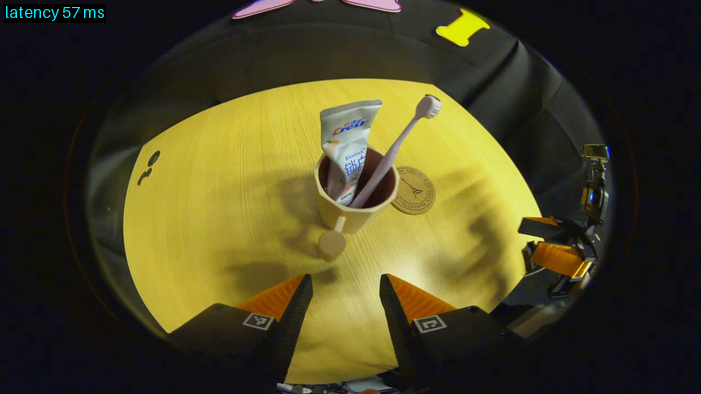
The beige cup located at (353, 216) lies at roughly 153 mm from the camera.
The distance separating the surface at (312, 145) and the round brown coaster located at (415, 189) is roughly 197 mm.
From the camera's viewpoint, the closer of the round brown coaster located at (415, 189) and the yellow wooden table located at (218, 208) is the yellow wooden table.
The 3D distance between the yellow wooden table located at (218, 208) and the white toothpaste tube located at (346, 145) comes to 225 mm.
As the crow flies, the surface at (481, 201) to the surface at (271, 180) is 398 mm.
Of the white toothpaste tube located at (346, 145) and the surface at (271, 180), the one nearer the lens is the white toothpaste tube located at (346, 145).
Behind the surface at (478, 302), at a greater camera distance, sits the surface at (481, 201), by 86 mm.
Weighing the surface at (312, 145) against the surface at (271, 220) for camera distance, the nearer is the surface at (271, 220).
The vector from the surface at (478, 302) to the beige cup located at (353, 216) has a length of 313 mm.
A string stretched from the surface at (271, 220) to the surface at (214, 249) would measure 108 mm.
